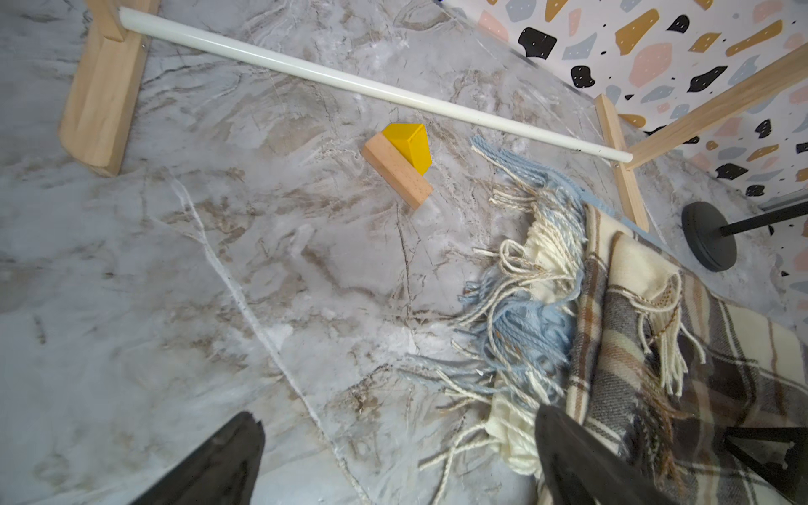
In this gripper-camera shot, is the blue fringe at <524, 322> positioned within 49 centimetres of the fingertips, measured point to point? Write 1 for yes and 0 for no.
1

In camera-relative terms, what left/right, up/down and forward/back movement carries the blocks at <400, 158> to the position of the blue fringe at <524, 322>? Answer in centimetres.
11.3 centimetres right; 14.2 centimetres down; 0.7 centimetres back

